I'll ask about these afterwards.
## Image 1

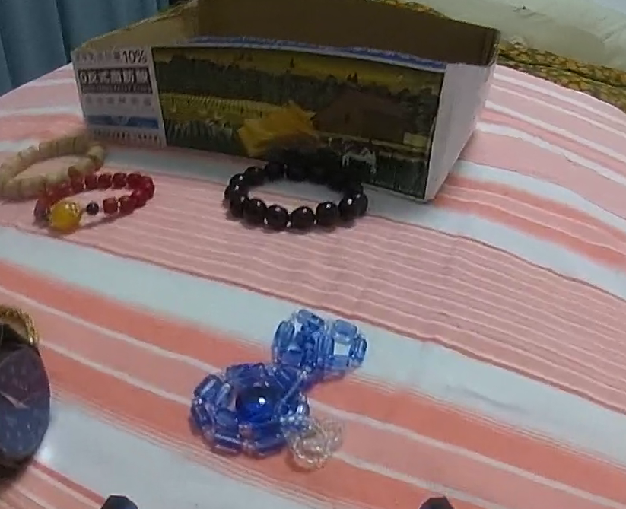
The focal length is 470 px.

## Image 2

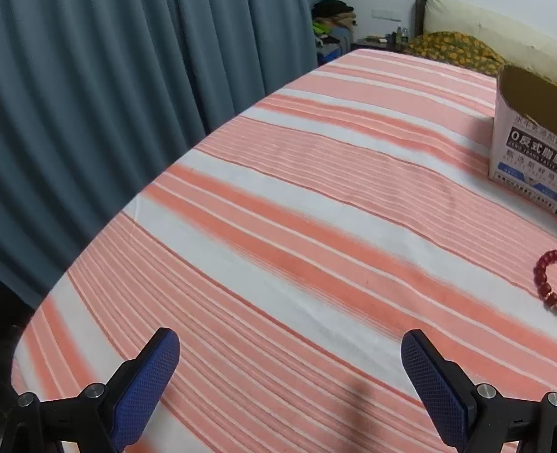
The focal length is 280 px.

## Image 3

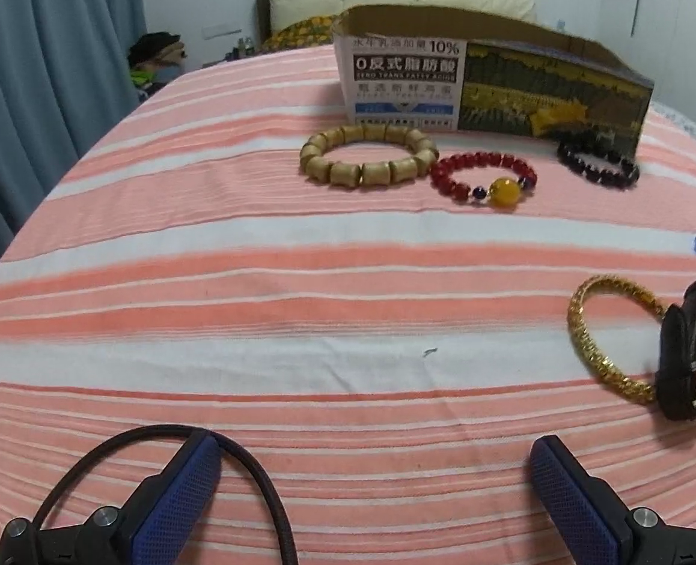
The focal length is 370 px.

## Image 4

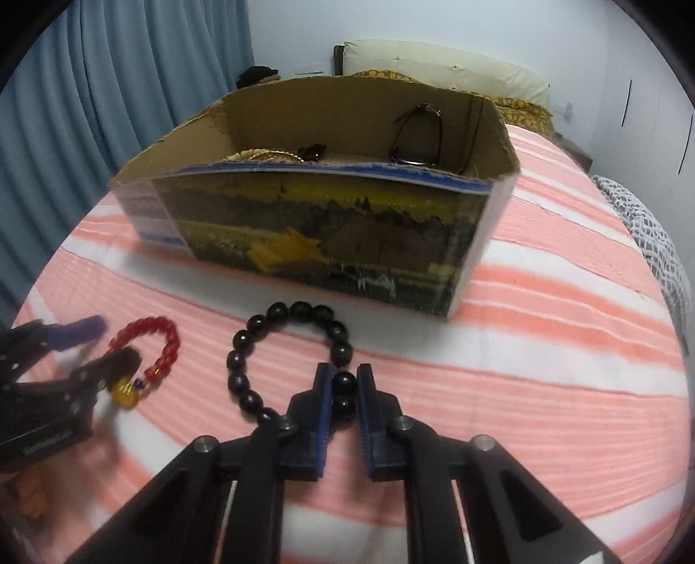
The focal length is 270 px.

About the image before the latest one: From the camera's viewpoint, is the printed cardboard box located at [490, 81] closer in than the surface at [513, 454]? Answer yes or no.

No.

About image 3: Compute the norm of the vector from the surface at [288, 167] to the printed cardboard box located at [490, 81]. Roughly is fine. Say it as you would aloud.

Seventeen centimetres.

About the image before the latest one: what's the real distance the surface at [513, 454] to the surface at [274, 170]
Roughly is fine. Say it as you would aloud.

Twenty-two centimetres.

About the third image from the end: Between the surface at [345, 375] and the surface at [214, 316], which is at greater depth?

The surface at [214, 316].

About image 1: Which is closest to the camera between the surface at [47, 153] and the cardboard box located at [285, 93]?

The cardboard box located at [285, 93].

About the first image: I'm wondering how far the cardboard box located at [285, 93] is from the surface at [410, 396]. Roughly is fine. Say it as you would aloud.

Nineteen centimetres.

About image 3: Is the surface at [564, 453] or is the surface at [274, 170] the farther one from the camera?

The surface at [274, 170].

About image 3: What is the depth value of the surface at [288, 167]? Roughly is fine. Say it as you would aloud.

Twenty-four centimetres.

